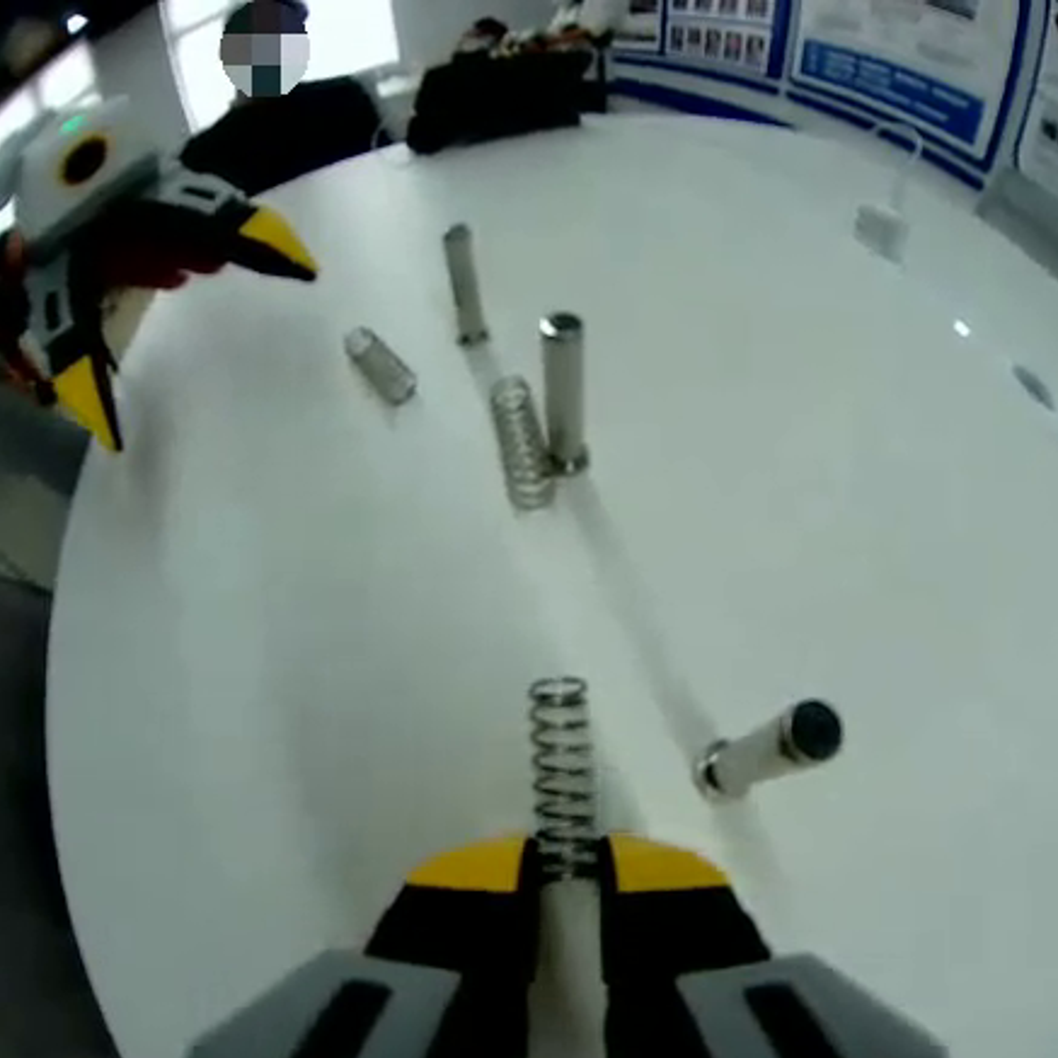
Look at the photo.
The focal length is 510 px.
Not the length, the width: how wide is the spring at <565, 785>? In reality, the spring at <565, 785> is 1.6 cm wide.
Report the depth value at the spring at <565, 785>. From the viewpoint of this photo, the spring at <565, 785> is 12.5 cm away.
